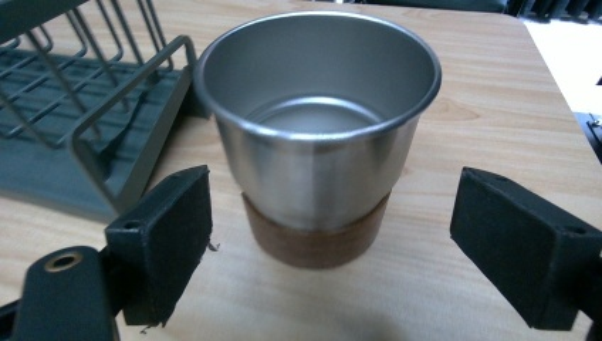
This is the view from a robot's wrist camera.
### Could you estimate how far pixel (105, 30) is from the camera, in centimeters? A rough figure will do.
Roughly 33 cm.

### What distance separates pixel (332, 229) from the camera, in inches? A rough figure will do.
Roughly 5 in.

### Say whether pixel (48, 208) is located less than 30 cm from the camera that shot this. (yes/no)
Yes.

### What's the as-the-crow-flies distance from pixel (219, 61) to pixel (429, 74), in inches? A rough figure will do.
Roughly 3 in.

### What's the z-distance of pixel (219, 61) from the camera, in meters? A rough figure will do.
Roughly 0.11 m.

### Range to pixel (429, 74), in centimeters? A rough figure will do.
Roughly 10 cm.

